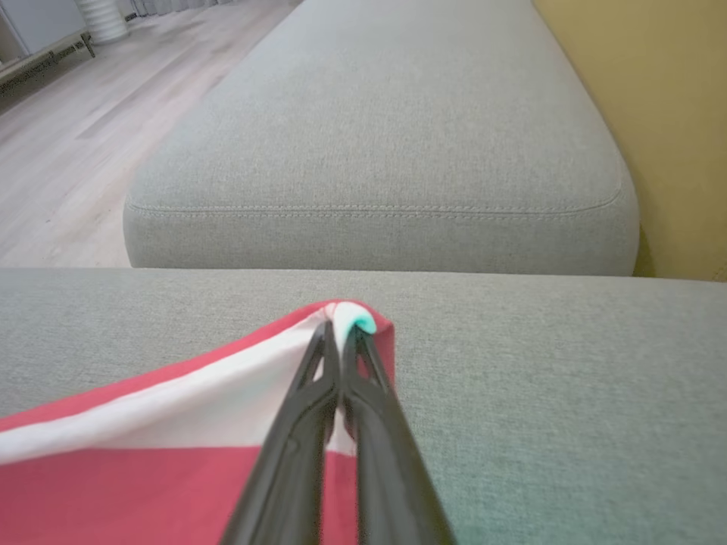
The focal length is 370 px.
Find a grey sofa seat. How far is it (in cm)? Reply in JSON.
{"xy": [398, 131], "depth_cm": 37.7}
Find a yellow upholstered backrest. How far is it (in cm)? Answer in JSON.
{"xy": [697, 69], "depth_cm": 31.2}
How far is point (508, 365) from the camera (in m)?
0.179
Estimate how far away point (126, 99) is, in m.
1.676
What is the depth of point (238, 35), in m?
2.137
